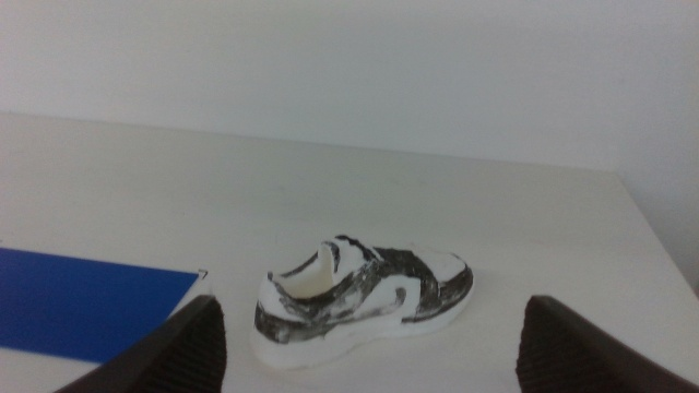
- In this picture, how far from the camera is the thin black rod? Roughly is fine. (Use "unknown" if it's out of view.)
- unknown
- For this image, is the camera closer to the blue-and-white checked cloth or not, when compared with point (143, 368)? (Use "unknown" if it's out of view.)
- unknown
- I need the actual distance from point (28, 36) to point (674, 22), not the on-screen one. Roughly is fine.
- 31 inches
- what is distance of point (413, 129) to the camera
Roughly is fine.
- 25 inches
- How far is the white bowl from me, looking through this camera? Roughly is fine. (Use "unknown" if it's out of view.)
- unknown
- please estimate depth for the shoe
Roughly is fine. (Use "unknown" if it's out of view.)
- 13 inches
